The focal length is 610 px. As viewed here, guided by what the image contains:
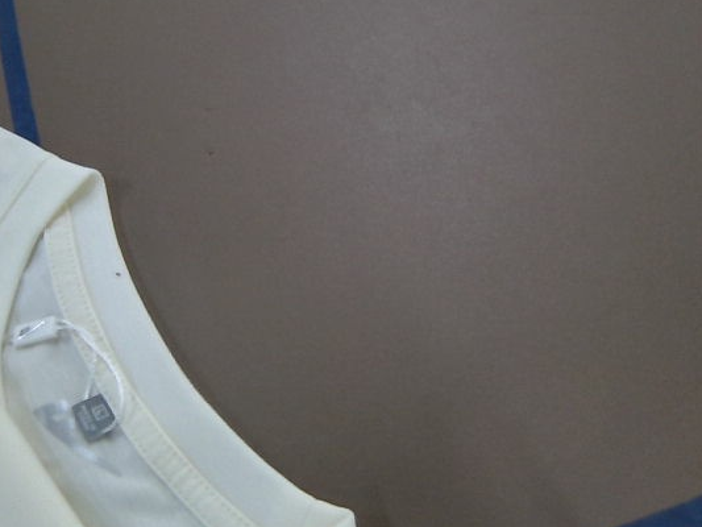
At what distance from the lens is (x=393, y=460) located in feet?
0.693

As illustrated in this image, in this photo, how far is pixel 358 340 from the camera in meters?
0.225

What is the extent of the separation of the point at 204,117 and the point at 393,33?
0.090m

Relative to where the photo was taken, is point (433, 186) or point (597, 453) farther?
point (433, 186)

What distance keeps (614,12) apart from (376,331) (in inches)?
6.80

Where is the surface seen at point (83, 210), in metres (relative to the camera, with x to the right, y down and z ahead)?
(-0.111, -0.022, 0.248)

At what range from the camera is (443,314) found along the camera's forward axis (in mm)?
227

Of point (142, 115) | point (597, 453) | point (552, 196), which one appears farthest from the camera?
point (142, 115)

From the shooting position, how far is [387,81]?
10.24 inches

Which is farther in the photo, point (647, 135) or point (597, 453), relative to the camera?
point (647, 135)

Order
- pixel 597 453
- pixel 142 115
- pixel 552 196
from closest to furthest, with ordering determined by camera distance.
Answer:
pixel 597 453, pixel 552 196, pixel 142 115

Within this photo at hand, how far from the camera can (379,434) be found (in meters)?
0.214

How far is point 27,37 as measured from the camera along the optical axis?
0.913ft

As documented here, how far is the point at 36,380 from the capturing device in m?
0.226

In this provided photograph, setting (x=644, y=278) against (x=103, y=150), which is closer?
(x=644, y=278)

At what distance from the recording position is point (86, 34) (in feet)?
0.908

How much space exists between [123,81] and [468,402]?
200 mm

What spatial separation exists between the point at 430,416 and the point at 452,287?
48 mm

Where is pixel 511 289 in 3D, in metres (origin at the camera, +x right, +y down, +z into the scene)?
(0.060, 0.010, 0.229)

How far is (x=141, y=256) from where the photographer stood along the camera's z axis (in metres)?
0.241

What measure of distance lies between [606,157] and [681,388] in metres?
0.091

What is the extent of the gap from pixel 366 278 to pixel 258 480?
0.082 meters

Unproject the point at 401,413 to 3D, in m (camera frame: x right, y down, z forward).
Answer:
(0.018, 0.053, 0.216)
